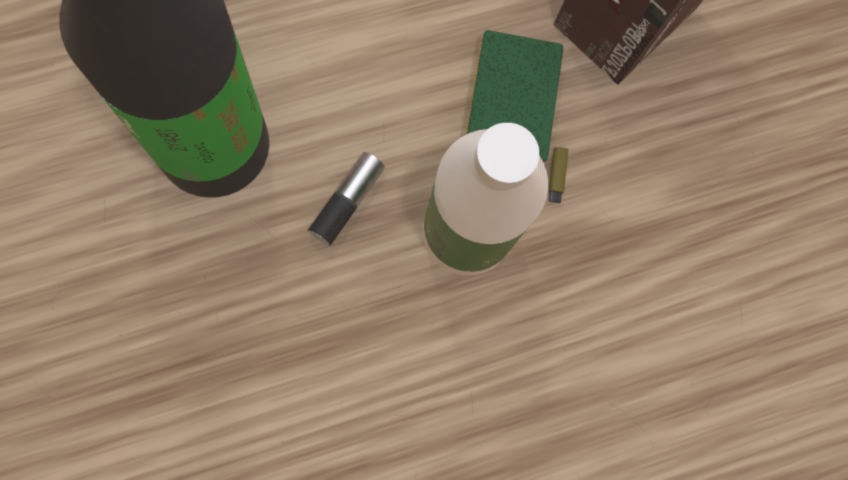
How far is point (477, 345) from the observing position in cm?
56.3

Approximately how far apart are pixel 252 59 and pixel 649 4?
0.268m

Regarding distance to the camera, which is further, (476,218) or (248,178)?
(248,178)

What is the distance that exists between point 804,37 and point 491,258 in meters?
0.306

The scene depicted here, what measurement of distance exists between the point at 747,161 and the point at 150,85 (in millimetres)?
413

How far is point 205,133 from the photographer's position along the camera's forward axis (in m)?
0.459

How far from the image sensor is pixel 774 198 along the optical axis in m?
0.598

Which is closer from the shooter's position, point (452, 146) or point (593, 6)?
point (452, 146)

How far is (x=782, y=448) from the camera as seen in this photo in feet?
1.844

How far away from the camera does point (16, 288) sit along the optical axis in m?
0.552

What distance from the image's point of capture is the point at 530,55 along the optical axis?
0.583 m

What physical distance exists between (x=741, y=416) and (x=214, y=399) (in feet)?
1.131

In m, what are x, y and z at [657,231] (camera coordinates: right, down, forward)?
(0.161, -0.006, 0.588)

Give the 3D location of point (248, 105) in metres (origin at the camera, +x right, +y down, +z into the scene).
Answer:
(-0.100, -0.077, 0.488)

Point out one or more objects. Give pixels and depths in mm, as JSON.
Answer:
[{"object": "plug", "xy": [558, 174], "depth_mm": 584}, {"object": "battery", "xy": [346, 198], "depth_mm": 560}]

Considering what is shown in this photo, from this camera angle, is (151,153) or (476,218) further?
(151,153)

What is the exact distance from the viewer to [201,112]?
17.07 inches

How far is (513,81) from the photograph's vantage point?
578 millimetres
